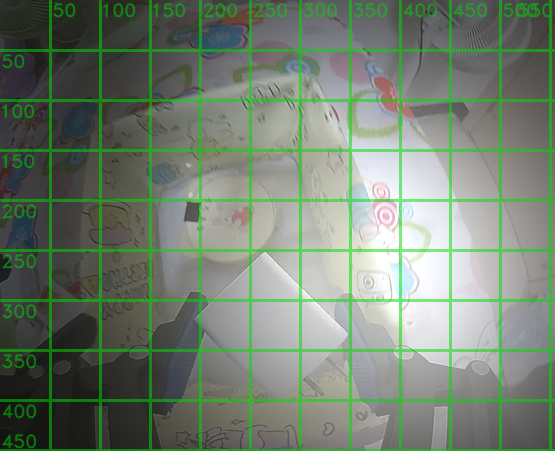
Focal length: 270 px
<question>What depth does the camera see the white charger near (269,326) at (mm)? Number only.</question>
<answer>94</answer>
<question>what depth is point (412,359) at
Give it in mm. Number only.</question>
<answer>69</answer>
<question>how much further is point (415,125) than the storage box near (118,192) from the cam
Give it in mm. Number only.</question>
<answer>89</answer>
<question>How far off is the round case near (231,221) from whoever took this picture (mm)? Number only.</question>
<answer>209</answer>
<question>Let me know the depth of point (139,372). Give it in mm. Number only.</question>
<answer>64</answer>
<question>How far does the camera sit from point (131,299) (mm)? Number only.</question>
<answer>154</answer>
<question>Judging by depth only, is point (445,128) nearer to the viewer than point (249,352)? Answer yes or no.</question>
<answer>No.</answer>
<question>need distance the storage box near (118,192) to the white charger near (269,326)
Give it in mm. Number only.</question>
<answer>140</answer>
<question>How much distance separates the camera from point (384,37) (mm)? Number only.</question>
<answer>612</answer>
